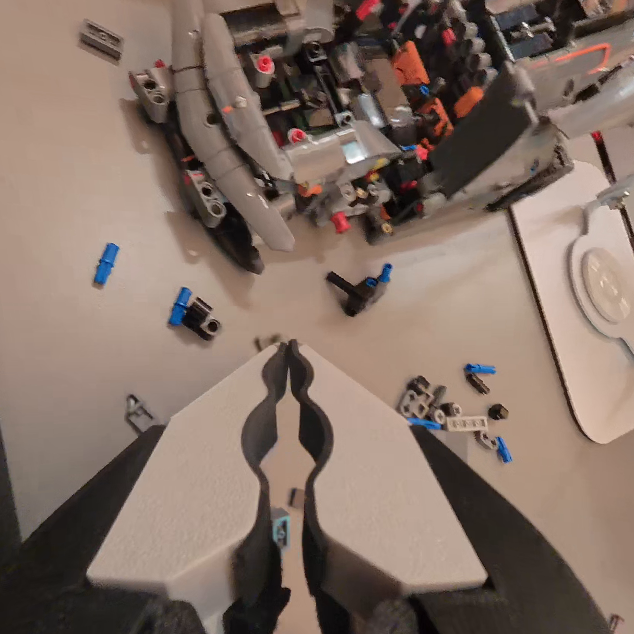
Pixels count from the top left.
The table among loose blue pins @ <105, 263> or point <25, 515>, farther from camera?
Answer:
The table among loose blue pins @ <105, 263>
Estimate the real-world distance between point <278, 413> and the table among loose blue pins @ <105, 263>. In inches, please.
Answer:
3.6 inches
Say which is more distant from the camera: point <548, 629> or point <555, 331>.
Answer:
Point <555, 331>
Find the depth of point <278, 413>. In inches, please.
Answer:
7.1 inches
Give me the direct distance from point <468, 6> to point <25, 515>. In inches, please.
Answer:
12.2 inches
